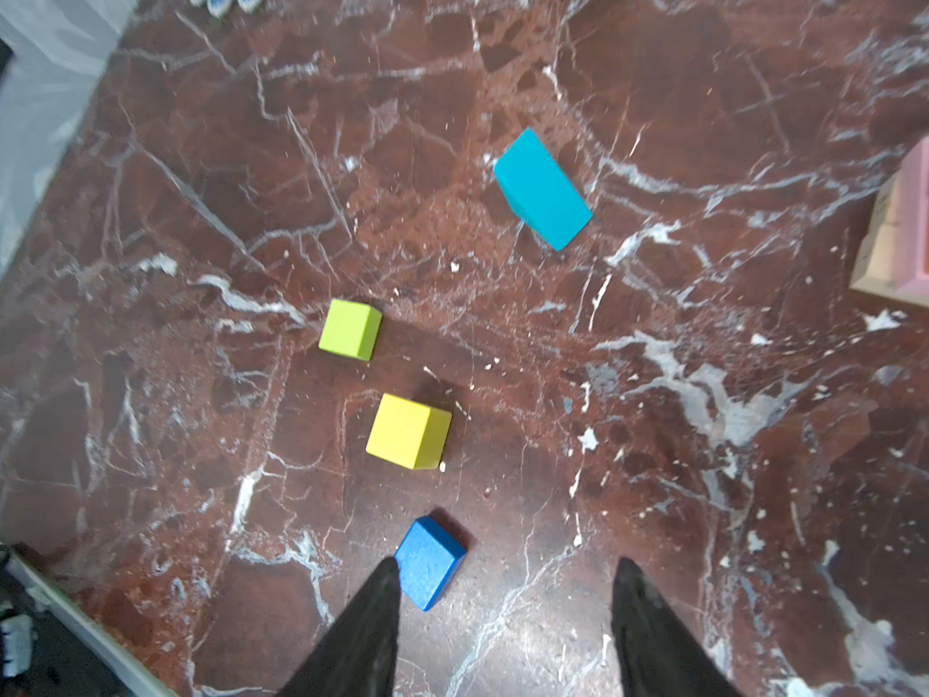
If a person described the teal block near [541, 187] as being to the left of the lime cube near [351, 330] here, did they get it right?

No.

If this photo were flipped upside down, would the teal block near [541, 187] appear above the lime cube near [351, 330]?

No.

